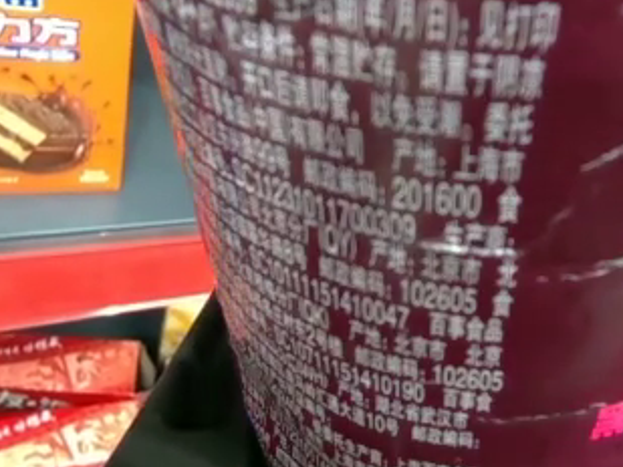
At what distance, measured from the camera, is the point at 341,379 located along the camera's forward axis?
6.1cm

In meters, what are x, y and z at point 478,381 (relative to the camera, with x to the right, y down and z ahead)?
(0.014, 0.013, 0.056)

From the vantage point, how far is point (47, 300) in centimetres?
34.6

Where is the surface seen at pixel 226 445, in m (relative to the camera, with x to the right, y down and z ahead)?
(-0.011, 0.027, 0.084)

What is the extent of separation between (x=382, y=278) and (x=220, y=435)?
0.043m

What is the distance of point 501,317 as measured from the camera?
52 millimetres

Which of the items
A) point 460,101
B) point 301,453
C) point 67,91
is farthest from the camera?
point 67,91

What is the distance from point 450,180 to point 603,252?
0.013m

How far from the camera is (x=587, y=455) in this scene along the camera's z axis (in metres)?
0.062

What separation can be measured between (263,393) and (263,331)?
11 millimetres

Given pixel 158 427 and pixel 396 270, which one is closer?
pixel 396 270

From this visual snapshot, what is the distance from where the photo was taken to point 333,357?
60mm

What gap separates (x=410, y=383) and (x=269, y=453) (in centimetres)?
3.0

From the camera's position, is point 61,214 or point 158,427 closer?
point 158,427

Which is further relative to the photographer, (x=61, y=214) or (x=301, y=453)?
(x=61, y=214)

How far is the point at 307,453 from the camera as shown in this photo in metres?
0.072

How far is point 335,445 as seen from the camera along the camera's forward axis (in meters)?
0.068

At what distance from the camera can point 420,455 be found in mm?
63

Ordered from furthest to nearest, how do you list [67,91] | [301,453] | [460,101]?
[67,91] > [301,453] > [460,101]

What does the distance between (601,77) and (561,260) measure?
0.56 inches

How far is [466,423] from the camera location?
0.195ft

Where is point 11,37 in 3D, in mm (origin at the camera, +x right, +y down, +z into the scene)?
(-122, -80, 291)

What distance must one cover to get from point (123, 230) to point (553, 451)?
0.319 metres
